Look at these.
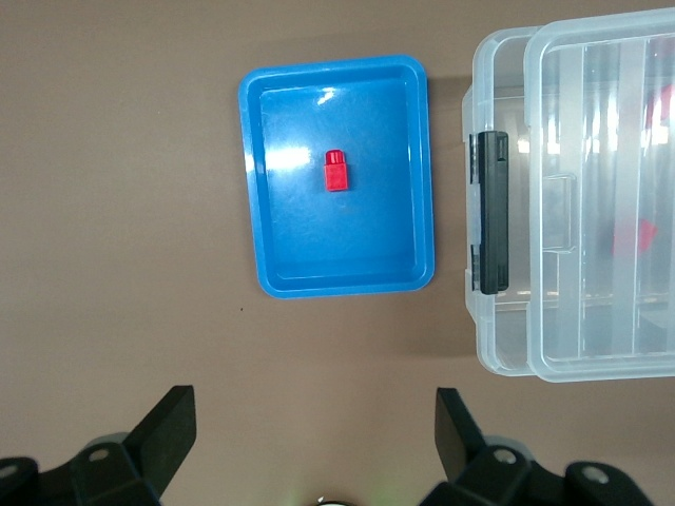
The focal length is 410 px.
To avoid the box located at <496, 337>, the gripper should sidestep left.
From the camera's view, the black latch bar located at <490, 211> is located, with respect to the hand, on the right.
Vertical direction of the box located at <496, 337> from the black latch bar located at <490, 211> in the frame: down
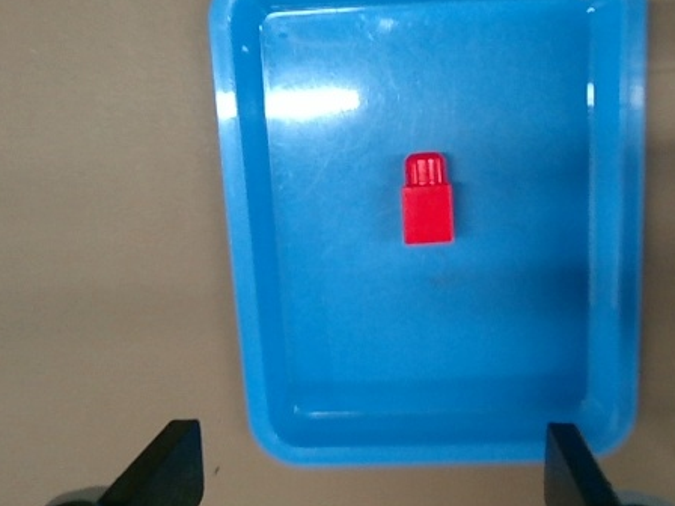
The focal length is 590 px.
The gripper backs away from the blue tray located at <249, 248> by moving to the right.
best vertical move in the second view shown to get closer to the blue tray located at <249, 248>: up
